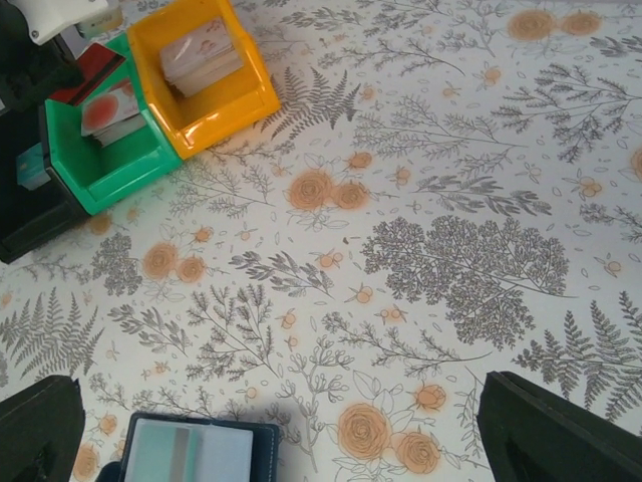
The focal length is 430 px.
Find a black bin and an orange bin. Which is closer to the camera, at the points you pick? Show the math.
Black bin: at (18, 216), depth ≈ 53.0 cm
Orange bin: at (234, 114), depth ≈ 44.5 cm
Compare the depths: 44.5 < 53.0
Closer to the camera: orange bin
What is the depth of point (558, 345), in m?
0.30
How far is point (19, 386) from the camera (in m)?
0.45
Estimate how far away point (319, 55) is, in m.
0.49
